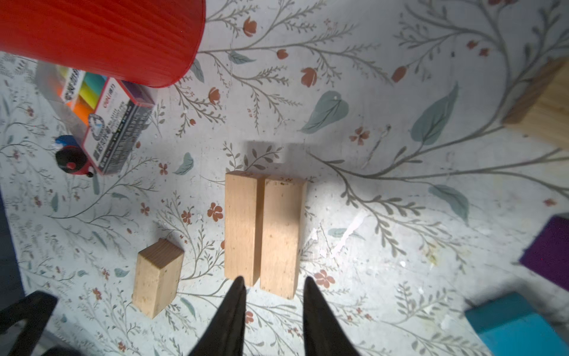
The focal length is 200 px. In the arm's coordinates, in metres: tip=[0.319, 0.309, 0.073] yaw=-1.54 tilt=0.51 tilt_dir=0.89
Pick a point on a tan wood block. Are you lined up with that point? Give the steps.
Tan wood block: pixel (158, 261)
Going straight down, the gripper lands at: (293, 251)
Gap right in the image ≈ -0.131 m
Gap up in the image ≈ -0.039 m
Image right, in the arm's axes = (cos(yaw), sin(yaw)) = (cos(-1.54), sin(-1.54)) = (0.031, -1.000)
Image up, in the arm's axes = (-sin(yaw), cos(yaw)) = (1.000, 0.031)
Move = gap right × image right + gap up × image up = -0.131 × (0.031, -1.000) + (-0.039) × (1.000, 0.031) = (-0.043, 0.130) m
New position = tip + move = (0.319, 0.309) + (-0.043, 0.130) = (0.276, 0.439) m
Length of the move = √((-0.043)² + 0.130²) = 0.137 m
Lined up (within 0.02 m)? 0.137 ≥ 0.02, so no
